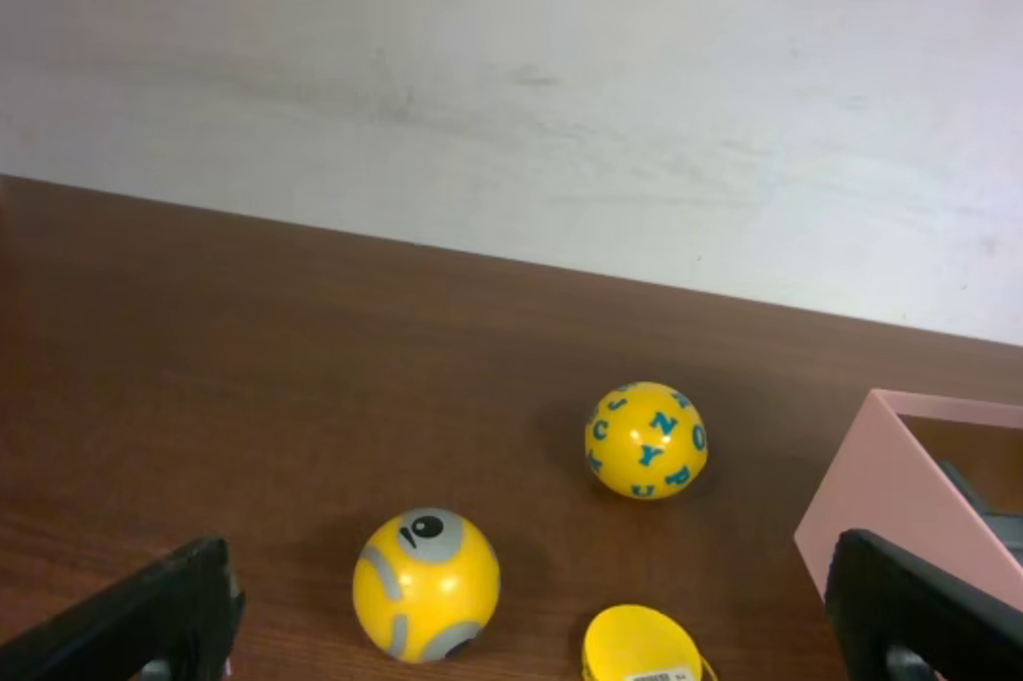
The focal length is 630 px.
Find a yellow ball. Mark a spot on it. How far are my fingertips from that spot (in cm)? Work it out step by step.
Where the fingertips would meet: at (533, 567), depth ≈ 9.5 cm
Yellow ball: at (645, 438), depth ≈ 31.9 cm
Ahead = object depth - fingertip depth = 31.9 - 9.5 = 22.4 cm
Right of the fingertips ≈ 5.5 cm
Down from the fingertips ≈ 1.3 cm
Total distance = √(ahead² + right² + down²) = √(22.4² + 5.5² + 1.3²) = 23.1 cm
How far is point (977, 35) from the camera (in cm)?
50.7
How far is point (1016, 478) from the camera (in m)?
0.32
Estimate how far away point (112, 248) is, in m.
0.52
